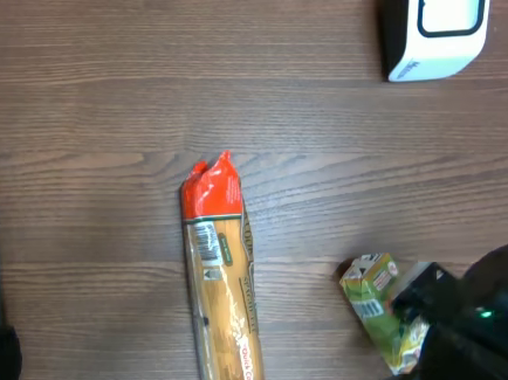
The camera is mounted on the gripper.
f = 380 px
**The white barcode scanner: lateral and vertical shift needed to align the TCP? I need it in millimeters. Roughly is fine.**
Right 230 mm, then up 71 mm

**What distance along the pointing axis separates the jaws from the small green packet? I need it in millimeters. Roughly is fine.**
~225 mm

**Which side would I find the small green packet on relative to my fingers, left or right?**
Right

